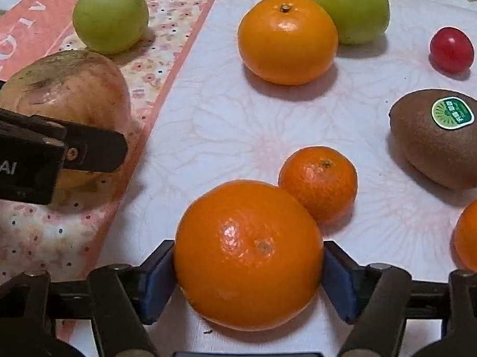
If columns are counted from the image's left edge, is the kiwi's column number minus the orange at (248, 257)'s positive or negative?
positive
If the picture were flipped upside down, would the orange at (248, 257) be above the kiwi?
yes
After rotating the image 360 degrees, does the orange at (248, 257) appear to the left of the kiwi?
yes
